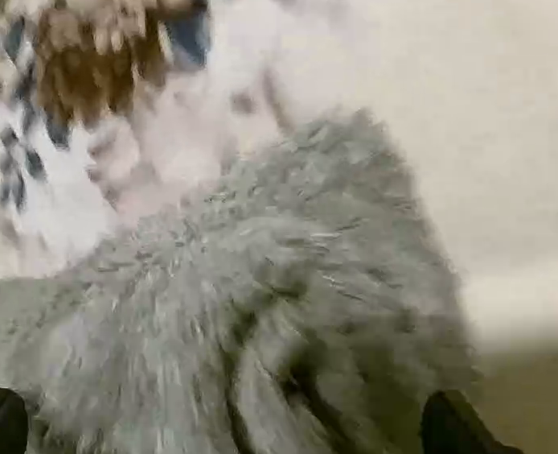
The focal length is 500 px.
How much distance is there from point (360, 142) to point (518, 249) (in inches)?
2.76

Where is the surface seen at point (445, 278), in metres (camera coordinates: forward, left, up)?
(0.172, -0.060, -0.018)

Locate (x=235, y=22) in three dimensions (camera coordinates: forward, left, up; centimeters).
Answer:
(21.5, 1.8, 9.3)

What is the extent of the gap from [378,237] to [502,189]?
4.8cm

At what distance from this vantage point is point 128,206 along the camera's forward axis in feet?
0.839

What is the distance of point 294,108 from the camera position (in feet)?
0.663

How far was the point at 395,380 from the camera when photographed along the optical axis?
16.2 cm

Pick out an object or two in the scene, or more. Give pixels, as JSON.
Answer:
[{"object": "towel", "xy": [227, 352]}]

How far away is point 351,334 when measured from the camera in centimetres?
16.6

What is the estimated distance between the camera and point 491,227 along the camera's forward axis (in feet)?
0.549

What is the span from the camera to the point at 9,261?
329mm

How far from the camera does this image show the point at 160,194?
0.242 metres

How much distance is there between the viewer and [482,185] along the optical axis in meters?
0.168
